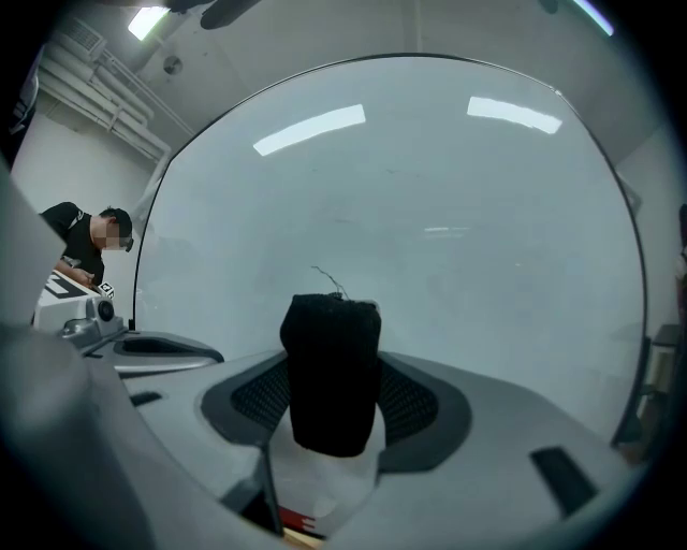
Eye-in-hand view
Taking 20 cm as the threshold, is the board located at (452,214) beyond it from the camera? no
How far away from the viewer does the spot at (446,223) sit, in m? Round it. approximately 0.12 m
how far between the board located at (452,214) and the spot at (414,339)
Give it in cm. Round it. approximately 11 cm
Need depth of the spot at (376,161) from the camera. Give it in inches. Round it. approximately 6 in
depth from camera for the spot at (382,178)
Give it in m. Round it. approximately 0.14 m
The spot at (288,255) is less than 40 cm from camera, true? yes
